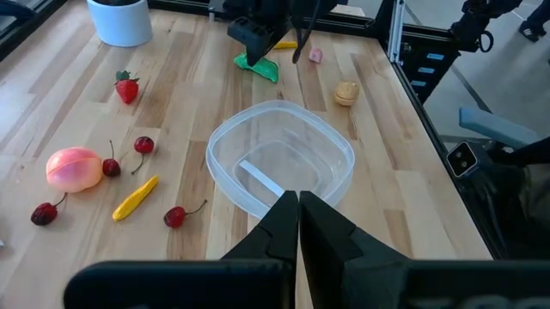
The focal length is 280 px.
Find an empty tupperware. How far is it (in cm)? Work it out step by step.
Position in the image: (281, 159)
Edges: (209, 169), (349, 144)
Apparent span = √((349 - 209)² + (169 - 144)²) = 142 px
Actual span ≈ 21.1 cm
Distance from the camera = focal length · actual span / apparent span = 280 · 21.1 / 142 = 41.6 cm
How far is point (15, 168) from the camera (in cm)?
33.7
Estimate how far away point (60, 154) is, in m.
0.310
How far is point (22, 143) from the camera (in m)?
0.360
